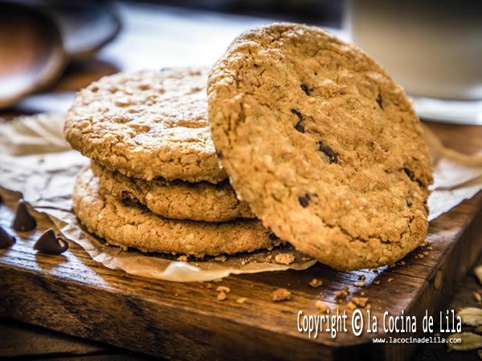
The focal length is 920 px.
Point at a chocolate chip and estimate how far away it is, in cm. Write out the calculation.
Pixel: (51, 243)
Edge pixels: (36, 241), (67, 245)
Size in the image = sqrt((67 - 36)^2 + (245 - 241)^2) = 31 px
Physical size ≈ 1.0 cm
Depth = focal length * physical size / size in the image = 920 * 1.0 / 31 = 29.7 cm
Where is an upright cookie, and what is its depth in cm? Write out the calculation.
Pixel: (321, 146)
Edge pixels: (239, 38), (403, 254)
Size in the image = sqrt((403 - 239)^2 + (254 - 38)^2) = 271 px
Physical size ≈ 8.4 cm
Depth = focal length * physical size / size in the image = 920 * 8.4 / 271 = 28.5 cm
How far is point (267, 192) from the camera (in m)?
0.263
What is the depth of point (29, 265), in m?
0.295
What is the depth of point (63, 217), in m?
0.323
